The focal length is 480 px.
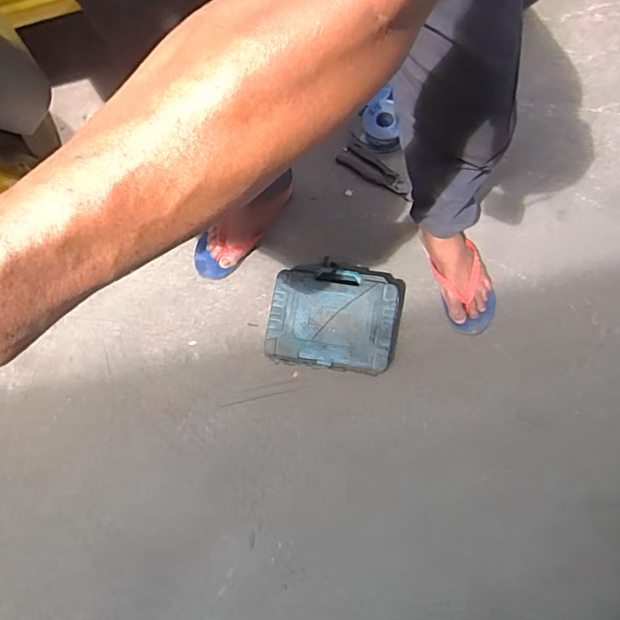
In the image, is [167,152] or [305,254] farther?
[305,254]

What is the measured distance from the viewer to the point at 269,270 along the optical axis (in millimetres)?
1008

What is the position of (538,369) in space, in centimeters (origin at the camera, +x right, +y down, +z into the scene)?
(43.8, 11.4, 89.0)

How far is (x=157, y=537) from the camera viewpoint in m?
0.893

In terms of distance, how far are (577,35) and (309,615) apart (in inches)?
54.18

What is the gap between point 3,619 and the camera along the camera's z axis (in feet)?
2.894

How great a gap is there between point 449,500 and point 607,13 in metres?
1.171

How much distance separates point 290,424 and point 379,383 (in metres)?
0.192

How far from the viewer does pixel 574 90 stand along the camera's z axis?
1053 mm

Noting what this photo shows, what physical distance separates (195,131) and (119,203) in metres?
0.042

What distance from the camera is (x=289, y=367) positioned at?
0.962 meters

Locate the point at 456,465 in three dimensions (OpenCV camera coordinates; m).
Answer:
(0.277, 0.294, 0.879)

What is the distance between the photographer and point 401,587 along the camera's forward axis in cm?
84.7

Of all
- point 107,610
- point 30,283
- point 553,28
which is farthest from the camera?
point 553,28

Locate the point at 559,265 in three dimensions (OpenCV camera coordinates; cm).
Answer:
(52.7, -9.3, 97.8)

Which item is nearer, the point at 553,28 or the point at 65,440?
the point at 65,440

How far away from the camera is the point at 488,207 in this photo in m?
0.993

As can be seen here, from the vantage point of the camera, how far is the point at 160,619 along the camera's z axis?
2.785 feet

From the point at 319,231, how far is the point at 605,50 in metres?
0.789

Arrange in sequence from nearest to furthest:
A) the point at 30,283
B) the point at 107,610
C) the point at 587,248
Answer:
the point at 30,283
the point at 107,610
the point at 587,248

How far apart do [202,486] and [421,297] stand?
56.7 centimetres

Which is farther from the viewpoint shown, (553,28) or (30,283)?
(553,28)

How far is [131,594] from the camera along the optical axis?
2.855ft
